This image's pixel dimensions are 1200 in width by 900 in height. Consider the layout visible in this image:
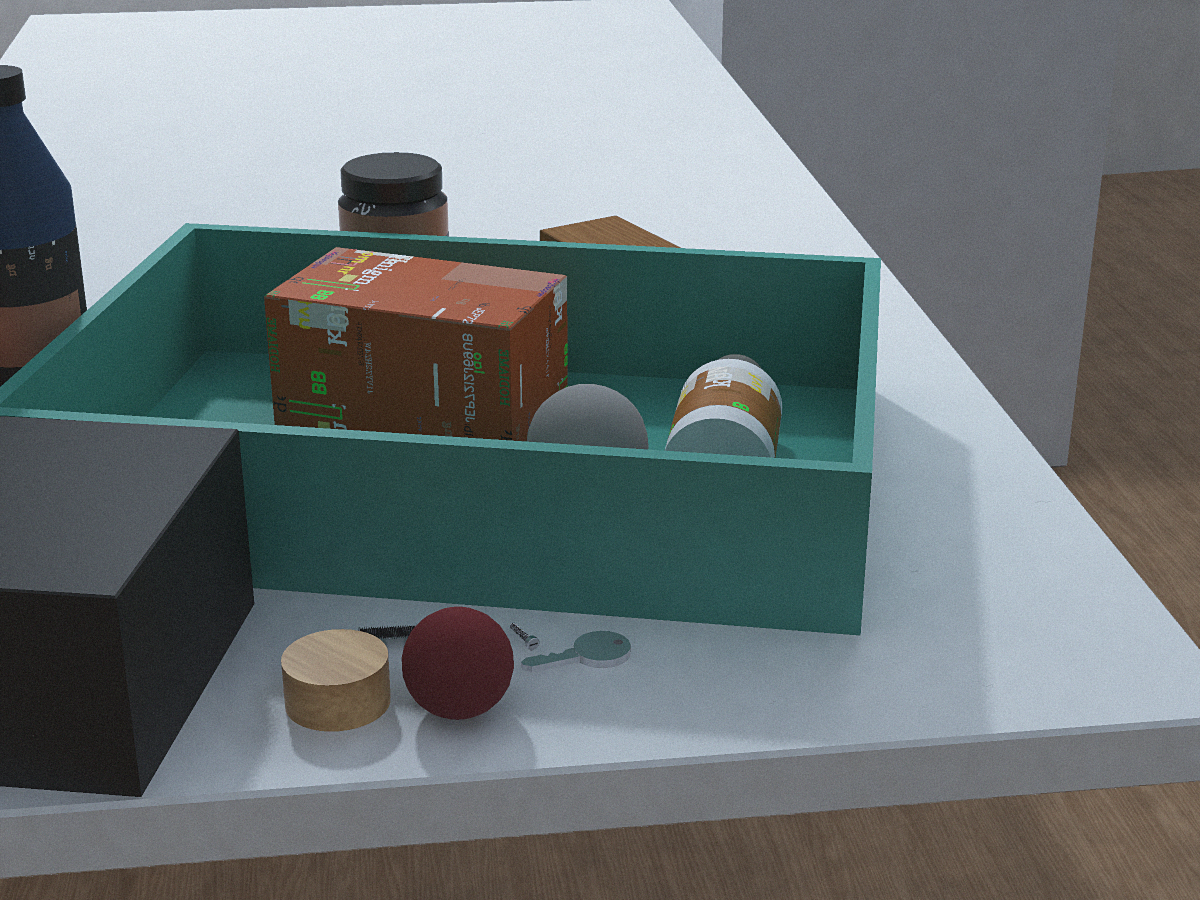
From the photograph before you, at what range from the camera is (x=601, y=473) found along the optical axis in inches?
29.50

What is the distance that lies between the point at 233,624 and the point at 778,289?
1.184ft

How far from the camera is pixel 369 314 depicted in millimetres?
895

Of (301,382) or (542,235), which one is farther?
(542,235)

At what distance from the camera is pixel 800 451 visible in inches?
36.13

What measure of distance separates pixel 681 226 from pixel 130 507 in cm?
63.2

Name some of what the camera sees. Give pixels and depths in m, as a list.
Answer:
- ball (457, 663): 0.682 m
- bolt (528, 639): 0.750 m

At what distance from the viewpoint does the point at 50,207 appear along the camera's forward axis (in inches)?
34.05

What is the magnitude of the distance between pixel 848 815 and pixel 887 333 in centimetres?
82.0

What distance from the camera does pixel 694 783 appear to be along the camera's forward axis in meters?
0.687

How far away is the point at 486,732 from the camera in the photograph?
0.698 metres

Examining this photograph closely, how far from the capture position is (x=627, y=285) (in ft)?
3.225

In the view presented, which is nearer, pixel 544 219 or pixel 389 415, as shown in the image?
pixel 389 415

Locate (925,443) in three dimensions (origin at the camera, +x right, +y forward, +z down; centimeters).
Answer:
(16.5, 93.3, -0.3)

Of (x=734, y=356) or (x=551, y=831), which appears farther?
(x=734, y=356)

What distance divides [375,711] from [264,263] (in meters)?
0.379

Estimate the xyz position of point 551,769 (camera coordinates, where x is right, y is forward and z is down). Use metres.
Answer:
(-0.018, 0.678, 0.118)

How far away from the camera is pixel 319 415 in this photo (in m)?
0.929
